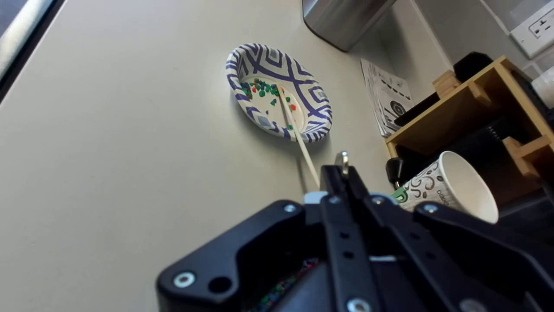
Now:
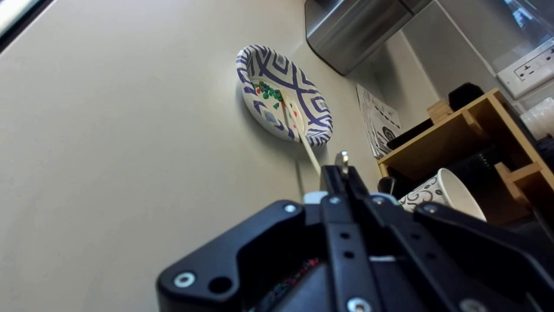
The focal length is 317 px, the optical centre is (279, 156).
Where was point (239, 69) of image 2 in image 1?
[229, 76]
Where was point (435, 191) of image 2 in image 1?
[437, 177]
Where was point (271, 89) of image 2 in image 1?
[267, 84]
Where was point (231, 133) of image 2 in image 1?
[228, 140]
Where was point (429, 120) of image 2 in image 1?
[435, 94]
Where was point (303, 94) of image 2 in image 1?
[300, 85]
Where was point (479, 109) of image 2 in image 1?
[486, 80]
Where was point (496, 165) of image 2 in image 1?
[504, 140]
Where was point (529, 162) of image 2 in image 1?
[539, 135]
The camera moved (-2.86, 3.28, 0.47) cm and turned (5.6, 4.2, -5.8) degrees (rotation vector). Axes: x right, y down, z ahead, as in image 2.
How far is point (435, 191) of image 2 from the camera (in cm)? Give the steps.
In image 1: (437, 177)
Lens distortion: small
With the camera's turn undone = (437, 177) rotated by (-5.6, -4.2, 5.8) degrees = (406, 222)
Parallax in y = 222 - 191 = 31 px
Pixels from centre = 222 - 156 = 66 px
Depth = (focal length · move down - pixels from centre · move ahead) / parallax = (317 · 3.28 - 66 · 0.47) / 31 = (1039.76 - 31.02) / 31 = 1008.74 / 31 = 32.5 cm
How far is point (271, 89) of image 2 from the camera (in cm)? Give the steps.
In image 1: (267, 84)
Lens distortion: small
With the camera's turn undone = (267, 84) rotated by (-5.6, -4.2, 5.8) degrees = (250, 114)
Parallax in y = 114 - 89 = 25 px
Pixels from centre = 114 - 156 = -42 px
Depth = (focal length · move down - pixels from centre · move ahead) / parallax = (317 · 3.28 - (-42) · 0.47) / 25 = (1039.76 - (-19.74)) / 25 = 1059.5 / 25 = 42.4 cm
